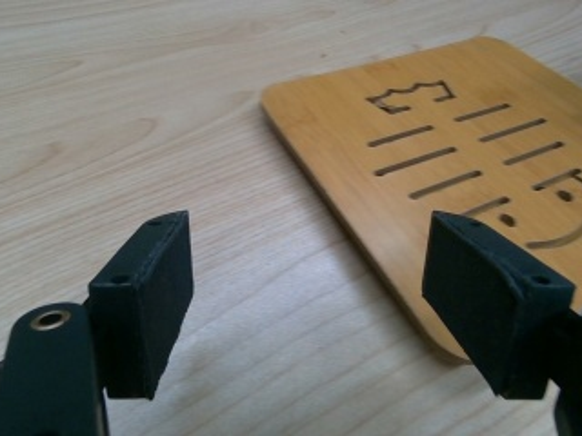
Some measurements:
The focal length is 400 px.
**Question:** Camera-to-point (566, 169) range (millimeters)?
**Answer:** Roughly 175 mm.

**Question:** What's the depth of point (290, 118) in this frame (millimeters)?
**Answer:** Looks like 178 mm.

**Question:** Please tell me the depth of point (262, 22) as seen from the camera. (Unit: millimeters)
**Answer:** Somewhere near 244 mm.

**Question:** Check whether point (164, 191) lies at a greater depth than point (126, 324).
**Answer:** yes

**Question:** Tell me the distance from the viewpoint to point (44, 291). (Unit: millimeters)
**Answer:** That's 122 mm.

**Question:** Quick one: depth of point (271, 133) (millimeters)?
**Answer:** 181 mm.

